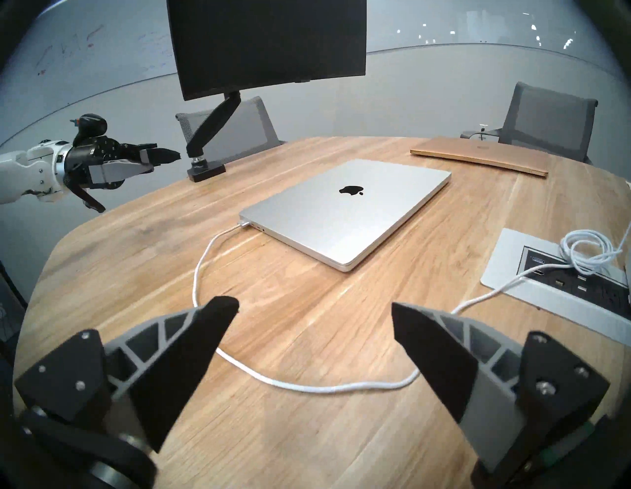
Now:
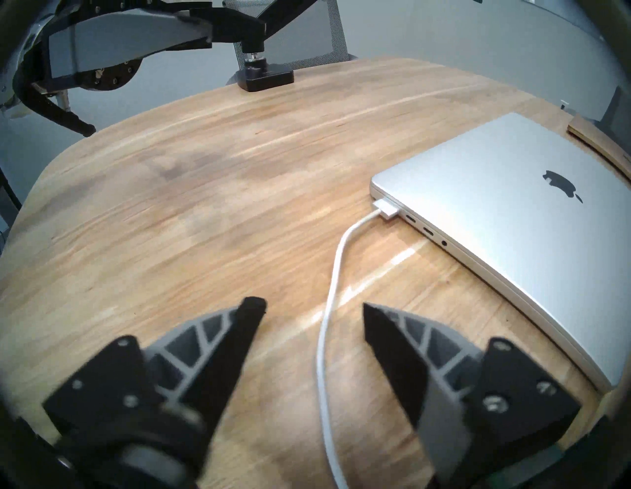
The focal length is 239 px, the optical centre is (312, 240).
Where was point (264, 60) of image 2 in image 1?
[205, 160]
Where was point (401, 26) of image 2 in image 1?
[332, 104]
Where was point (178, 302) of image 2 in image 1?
[146, 274]
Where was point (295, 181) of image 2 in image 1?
[208, 223]
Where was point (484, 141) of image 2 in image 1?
[313, 183]
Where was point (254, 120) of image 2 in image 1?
[195, 198]
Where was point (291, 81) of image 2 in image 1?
[223, 171]
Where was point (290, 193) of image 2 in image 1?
[204, 228]
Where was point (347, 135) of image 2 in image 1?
[243, 197]
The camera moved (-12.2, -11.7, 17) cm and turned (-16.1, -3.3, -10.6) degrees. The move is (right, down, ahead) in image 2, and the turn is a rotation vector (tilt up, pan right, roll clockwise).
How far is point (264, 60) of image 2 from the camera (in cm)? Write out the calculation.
In image 1: (205, 160)
Lens distortion: too large to triangulate
Depth ≈ 43.1 cm
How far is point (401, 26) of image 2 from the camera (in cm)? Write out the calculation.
In image 1: (332, 104)
Lens distortion: too large to triangulate
Depth ≈ 181.2 cm
